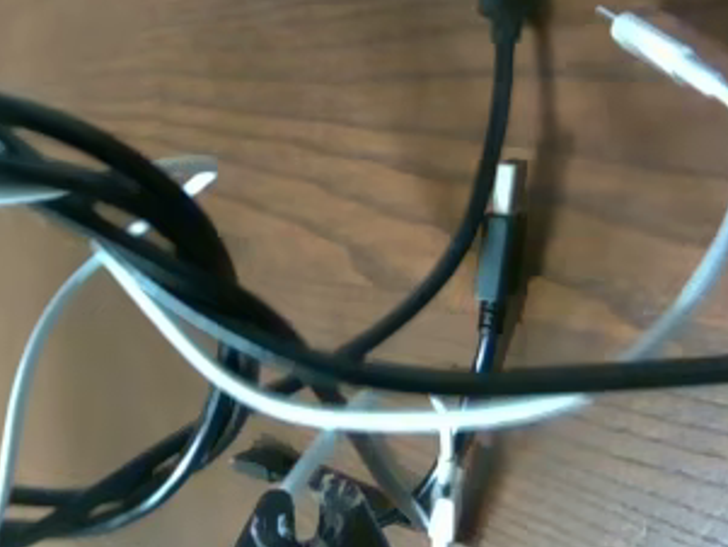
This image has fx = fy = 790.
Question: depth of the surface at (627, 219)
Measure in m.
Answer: ~0.178 m

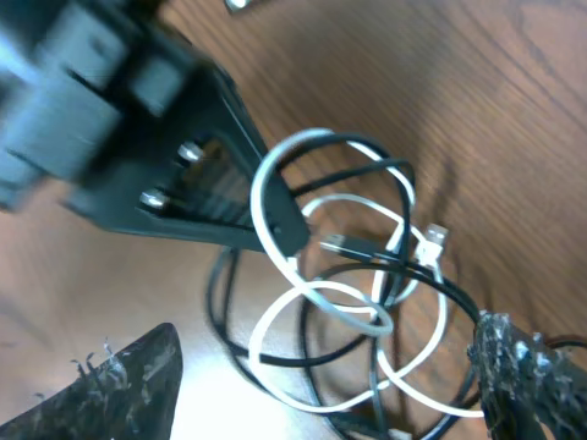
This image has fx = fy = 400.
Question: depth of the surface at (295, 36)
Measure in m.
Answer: ~0.322 m

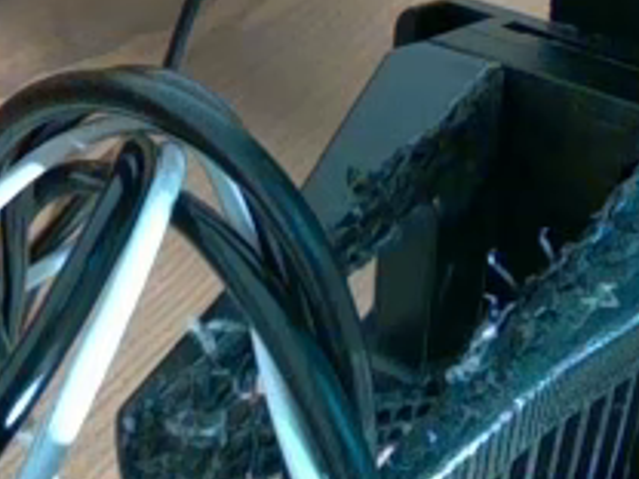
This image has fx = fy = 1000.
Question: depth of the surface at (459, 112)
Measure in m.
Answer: ~0.148 m

